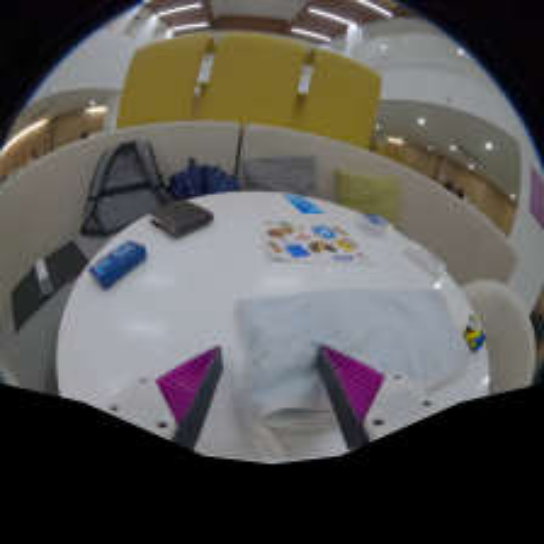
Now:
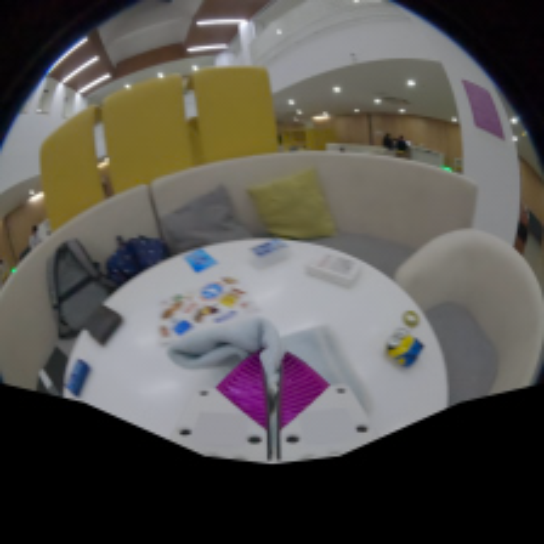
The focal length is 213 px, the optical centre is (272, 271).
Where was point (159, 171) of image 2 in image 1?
[256, 118]
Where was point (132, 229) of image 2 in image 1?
[209, 158]
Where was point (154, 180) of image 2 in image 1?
[249, 124]
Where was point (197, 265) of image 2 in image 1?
[302, 207]
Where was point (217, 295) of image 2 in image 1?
[330, 237]
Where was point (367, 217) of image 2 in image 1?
[427, 242]
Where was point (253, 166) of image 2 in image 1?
[347, 153]
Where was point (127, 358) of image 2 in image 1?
[216, 257]
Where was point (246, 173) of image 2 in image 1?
[338, 156]
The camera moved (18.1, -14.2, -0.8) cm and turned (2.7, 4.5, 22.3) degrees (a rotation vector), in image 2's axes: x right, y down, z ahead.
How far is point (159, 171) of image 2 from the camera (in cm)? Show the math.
Match in image 1: (256, 118)
Lens distortion: too large to triangulate
Depth ~ 105.8 cm
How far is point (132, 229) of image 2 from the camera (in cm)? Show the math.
Match in image 1: (209, 158)
Lens distortion: too large to triangulate
Depth ~ 102.7 cm
